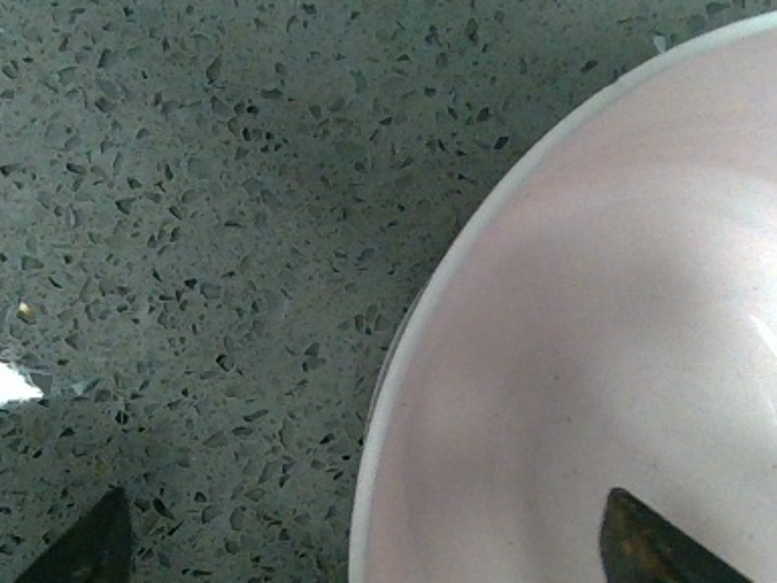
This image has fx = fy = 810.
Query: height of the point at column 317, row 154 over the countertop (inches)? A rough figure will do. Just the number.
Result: 0
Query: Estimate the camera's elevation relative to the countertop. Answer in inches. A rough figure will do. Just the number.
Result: 5
